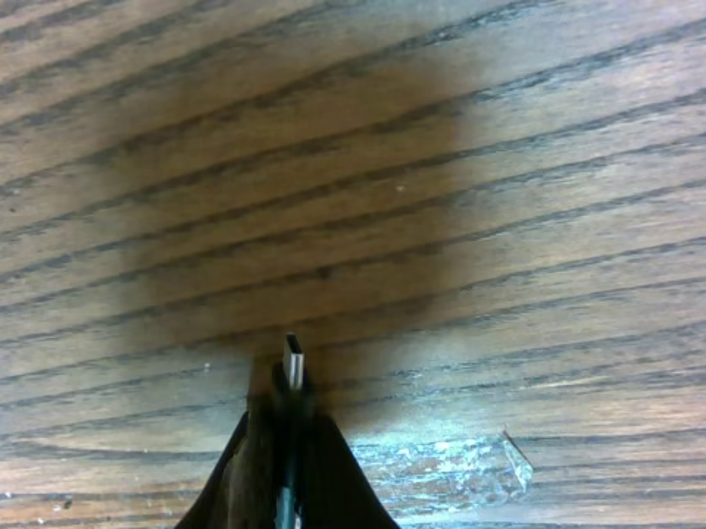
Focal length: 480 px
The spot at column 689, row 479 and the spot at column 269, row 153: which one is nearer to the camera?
Should be the spot at column 269, row 153.
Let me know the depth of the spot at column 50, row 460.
100 mm.
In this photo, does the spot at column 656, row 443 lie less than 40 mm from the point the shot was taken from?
no
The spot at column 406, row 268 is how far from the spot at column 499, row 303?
Close to 18 mm.
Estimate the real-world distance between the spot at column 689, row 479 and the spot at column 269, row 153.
They're about 104 mm apart.
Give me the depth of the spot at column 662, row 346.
Somewhere near 92 mm.
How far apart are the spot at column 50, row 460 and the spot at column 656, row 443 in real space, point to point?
About 127 mm, straight-line.
